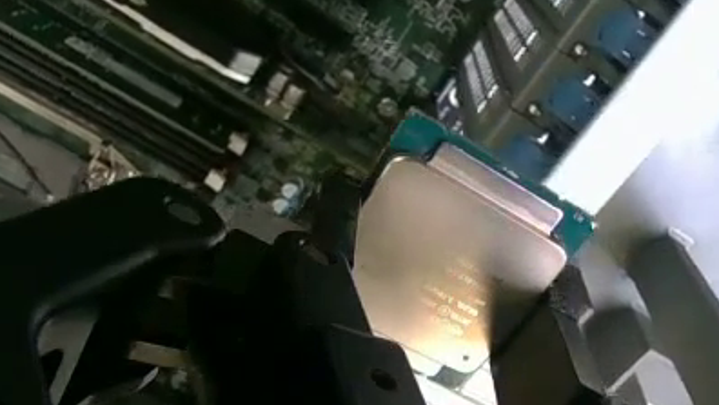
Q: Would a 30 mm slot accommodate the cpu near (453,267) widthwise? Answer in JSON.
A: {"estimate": false}
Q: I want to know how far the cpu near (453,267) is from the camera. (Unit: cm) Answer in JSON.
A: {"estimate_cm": 15}
